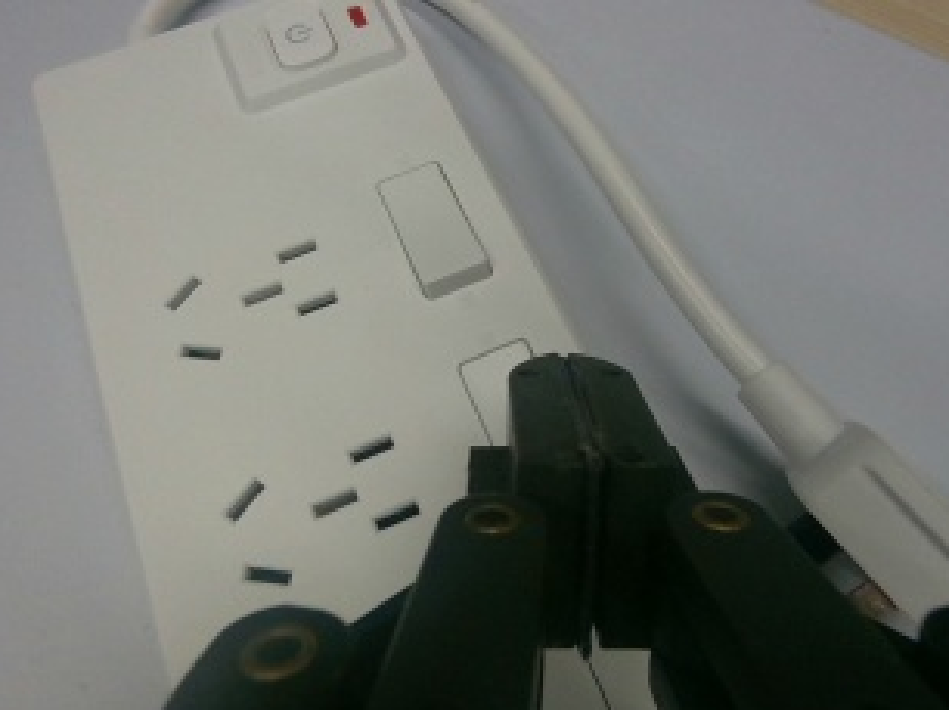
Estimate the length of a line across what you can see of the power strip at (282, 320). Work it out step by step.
True span ≈ 8.4 cm
Endpoints: (100, 378), (523, 244)
Span in pixels = √((523 - 100)² + (378 - 244)²) = 444 px
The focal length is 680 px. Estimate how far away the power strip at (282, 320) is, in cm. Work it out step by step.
Distance from the camera = focal length × true span / span in pixels = 680 × 8.4 / 444 = 12.9 cm
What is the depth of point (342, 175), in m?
0.140
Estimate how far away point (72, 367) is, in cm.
15.4
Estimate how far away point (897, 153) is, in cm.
16.6
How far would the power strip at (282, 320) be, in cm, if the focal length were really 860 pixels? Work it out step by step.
Distance from the camera = focal length × true span / span in pixels = 860 × 8.4 / 444 = 16.3 cm
